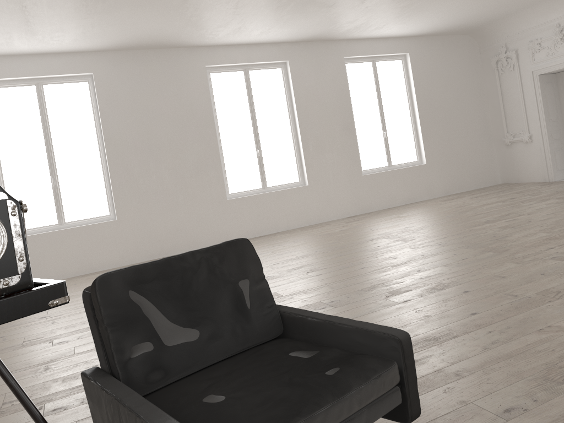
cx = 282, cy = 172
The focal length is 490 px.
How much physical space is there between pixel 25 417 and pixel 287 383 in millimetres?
2215

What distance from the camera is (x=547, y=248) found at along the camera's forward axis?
5104 millimetres

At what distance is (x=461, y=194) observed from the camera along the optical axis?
1126cm

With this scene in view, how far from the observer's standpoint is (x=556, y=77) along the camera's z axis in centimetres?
1113

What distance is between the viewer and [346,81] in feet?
34.9

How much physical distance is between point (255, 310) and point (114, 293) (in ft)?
2.14

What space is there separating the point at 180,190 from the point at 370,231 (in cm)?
357

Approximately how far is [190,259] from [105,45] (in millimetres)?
7112

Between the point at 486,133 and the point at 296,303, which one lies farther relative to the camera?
the point at 486,133

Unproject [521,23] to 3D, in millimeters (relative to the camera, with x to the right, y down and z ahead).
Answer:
(5408, -3358, 11002)

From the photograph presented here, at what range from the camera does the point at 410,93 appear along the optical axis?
1151 centimetres

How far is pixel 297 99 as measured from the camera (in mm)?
10147

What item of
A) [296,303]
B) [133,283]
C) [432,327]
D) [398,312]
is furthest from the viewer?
[296,303]

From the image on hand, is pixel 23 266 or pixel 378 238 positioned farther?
pixel 378 238

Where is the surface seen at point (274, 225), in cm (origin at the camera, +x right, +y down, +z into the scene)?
(-15, 107, 979)

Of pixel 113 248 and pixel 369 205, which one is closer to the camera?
pixel 113 248

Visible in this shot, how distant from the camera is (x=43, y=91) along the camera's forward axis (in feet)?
27.5

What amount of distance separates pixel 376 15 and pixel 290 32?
1642 millimetres

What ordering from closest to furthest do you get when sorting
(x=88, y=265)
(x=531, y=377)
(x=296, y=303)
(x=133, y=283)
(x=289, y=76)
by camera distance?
(x=133, y=283) → (x=531, y=377) → (x=296, y=303) → (x=88, y=265) → (x=289, y=76)

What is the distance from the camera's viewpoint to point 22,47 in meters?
7.74

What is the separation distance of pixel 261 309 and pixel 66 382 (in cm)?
206

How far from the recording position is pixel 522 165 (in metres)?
11.6

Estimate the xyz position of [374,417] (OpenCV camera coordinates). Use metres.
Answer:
(0.32, 0.86, 1.70)
